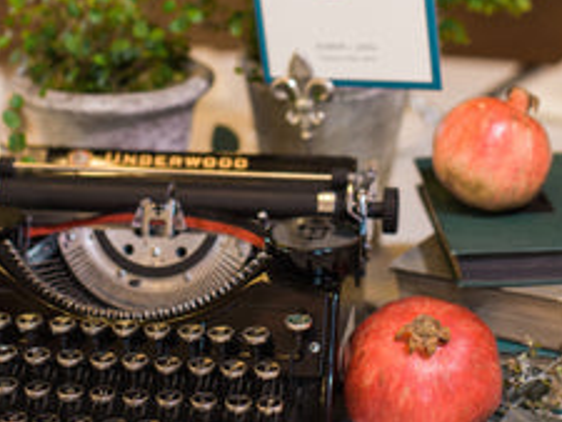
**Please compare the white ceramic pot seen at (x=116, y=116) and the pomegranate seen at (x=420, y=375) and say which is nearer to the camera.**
pomegranate

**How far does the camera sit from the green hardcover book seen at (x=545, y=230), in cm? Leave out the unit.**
138

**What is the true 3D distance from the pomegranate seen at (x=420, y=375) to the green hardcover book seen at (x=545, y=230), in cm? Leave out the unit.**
14

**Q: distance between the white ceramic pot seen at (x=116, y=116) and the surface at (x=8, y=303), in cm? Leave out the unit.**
22

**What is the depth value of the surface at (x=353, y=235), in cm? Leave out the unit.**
135

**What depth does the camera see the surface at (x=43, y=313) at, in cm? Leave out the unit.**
135

